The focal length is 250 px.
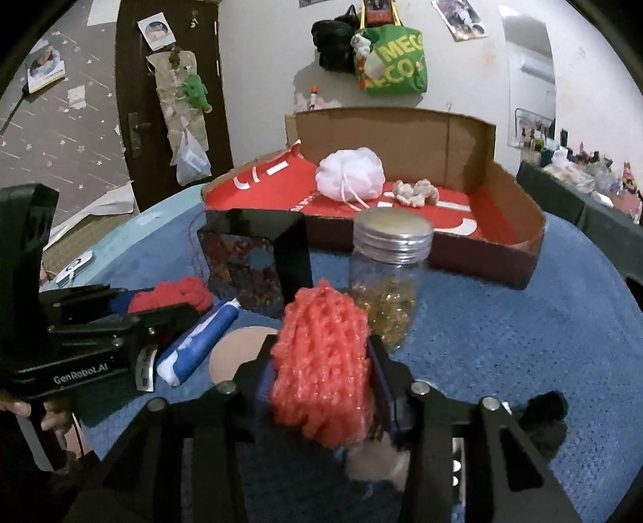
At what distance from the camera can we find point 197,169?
44.94 inches

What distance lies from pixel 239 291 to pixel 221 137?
169.0cm

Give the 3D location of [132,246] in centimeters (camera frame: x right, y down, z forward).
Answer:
(-30.8, -5.4, 30.9)

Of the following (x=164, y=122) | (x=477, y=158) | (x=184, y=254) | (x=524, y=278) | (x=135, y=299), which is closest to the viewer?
(x=135, y=299)

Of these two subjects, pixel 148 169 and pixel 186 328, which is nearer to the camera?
pixel 186 328

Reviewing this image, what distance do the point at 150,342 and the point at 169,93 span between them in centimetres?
149.3

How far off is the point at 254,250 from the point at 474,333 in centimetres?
15.6

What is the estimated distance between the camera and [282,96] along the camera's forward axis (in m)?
1.17

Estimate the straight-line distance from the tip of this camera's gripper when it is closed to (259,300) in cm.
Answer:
6.3

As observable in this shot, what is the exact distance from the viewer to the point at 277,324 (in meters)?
0.17

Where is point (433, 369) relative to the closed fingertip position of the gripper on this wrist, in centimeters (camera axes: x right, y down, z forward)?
(6.5, 1.7, 0.1)

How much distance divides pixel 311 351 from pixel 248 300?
9.4cm

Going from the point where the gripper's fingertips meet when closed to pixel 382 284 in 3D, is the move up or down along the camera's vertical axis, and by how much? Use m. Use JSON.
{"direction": "up", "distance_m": 0.034}

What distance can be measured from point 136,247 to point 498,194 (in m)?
0.53

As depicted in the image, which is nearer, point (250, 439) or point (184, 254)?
point (250, 439)

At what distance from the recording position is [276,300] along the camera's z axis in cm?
16.1

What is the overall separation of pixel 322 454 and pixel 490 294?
6.92 inches

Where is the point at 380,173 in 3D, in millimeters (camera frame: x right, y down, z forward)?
(78, -141, 303)

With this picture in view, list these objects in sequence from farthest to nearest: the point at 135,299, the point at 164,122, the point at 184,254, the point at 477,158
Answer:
the point at 164,122
the point at 477,158
the point at 184,254
the point at 135,299

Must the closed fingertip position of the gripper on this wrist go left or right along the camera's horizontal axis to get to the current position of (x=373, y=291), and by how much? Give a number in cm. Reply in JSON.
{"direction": "right", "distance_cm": 2.5}

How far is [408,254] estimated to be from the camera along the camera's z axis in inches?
4.15

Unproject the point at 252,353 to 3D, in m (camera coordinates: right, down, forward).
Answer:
(-0.042, 0.044, 0.138)

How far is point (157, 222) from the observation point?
1.308ft

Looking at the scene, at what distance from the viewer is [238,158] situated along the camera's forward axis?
1.55 meters

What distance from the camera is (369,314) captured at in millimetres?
131

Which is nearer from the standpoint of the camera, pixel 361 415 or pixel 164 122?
pixel 361 415

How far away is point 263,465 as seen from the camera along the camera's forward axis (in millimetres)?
91
